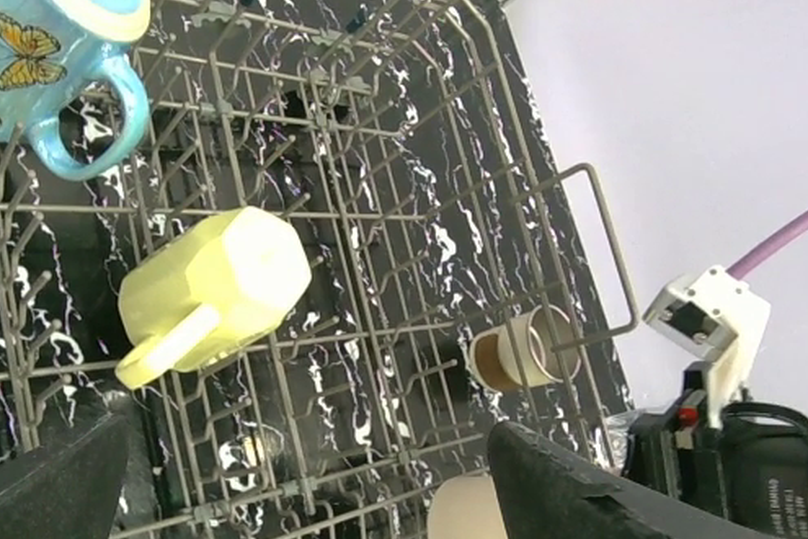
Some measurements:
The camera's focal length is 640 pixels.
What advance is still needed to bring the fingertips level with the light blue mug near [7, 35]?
That'd be 23.2 cm.
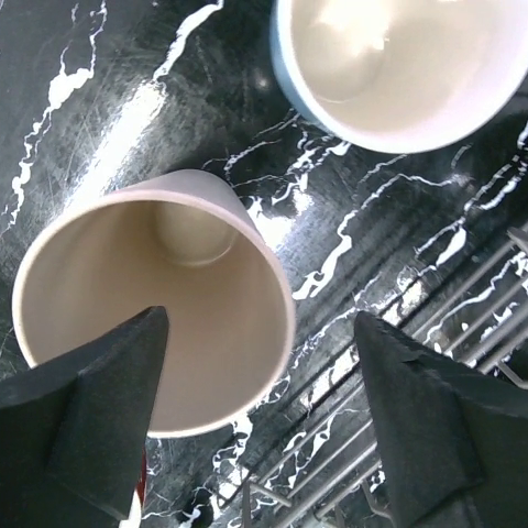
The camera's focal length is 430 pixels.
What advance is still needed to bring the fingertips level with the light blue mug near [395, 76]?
That'd be 11.9 cm.
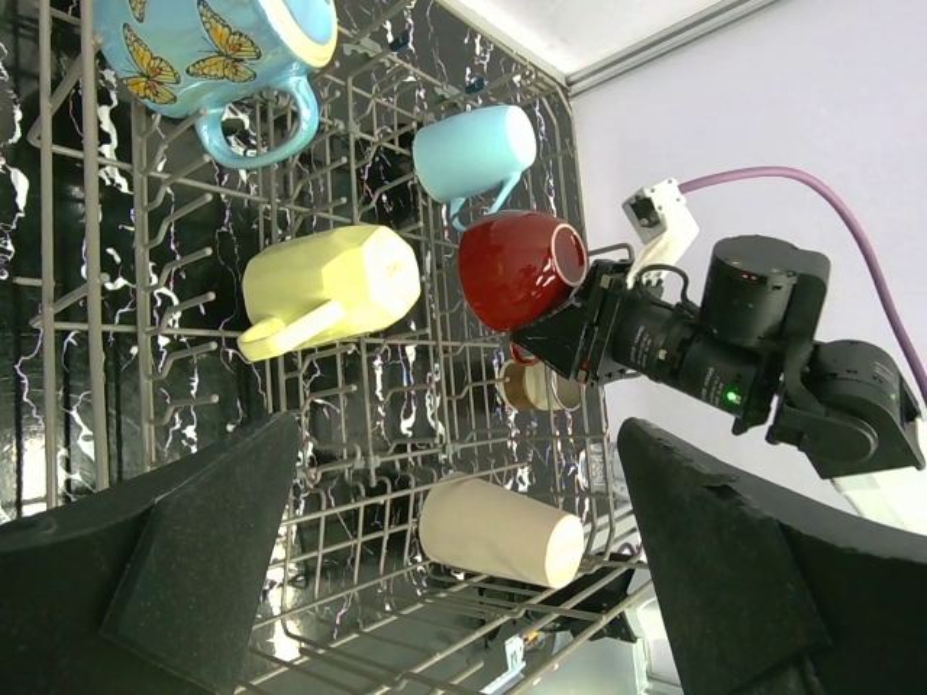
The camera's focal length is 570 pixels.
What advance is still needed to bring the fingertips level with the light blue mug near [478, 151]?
That'd be 41.3 cm.
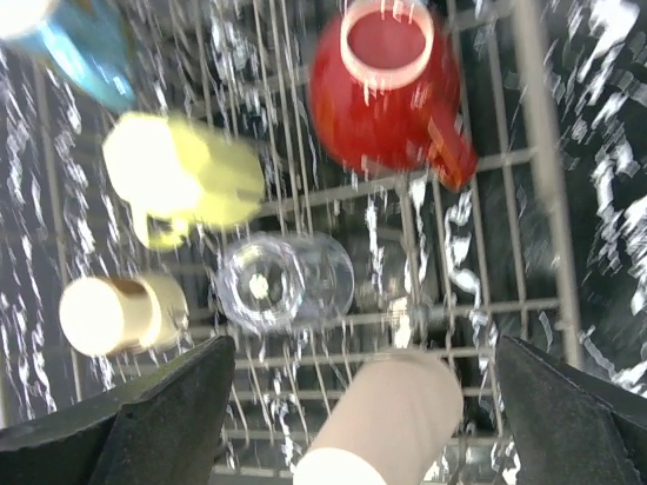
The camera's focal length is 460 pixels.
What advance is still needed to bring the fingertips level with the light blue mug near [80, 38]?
That'd be 30.4 cm.
